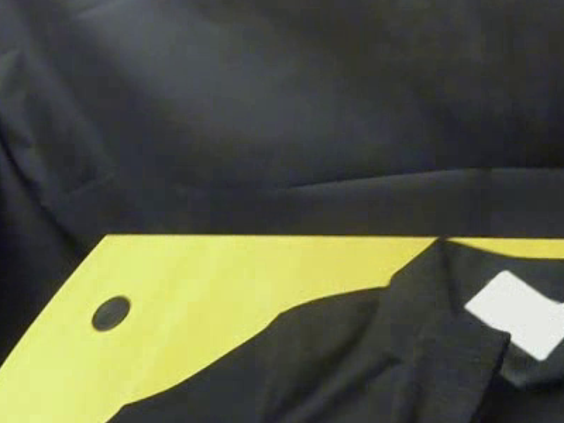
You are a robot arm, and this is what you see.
[request] Guess how far point (371, 401) is from the lens. In inches, please. A rough figure will do.
[reply] 11 inches
[request] What's the camera depth reading for point (398, 144) (inches)? A rough figure will do.
[reply] 23 inches
[request] Tell which is farther away: point (78, 257) or the yellow table located at (222, 282).
[reply] point (78, 257)
